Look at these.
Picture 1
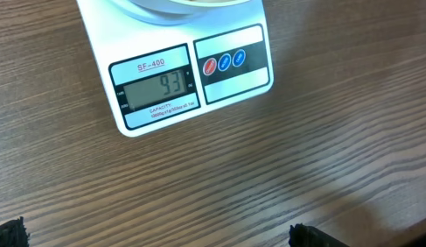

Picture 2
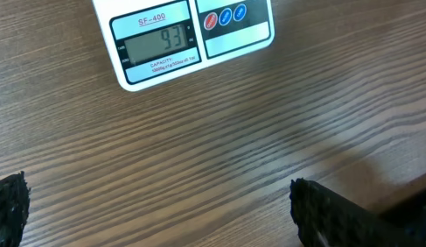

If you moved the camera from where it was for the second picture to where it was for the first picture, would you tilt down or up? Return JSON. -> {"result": "up"}
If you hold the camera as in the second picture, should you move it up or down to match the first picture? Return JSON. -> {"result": "up"}
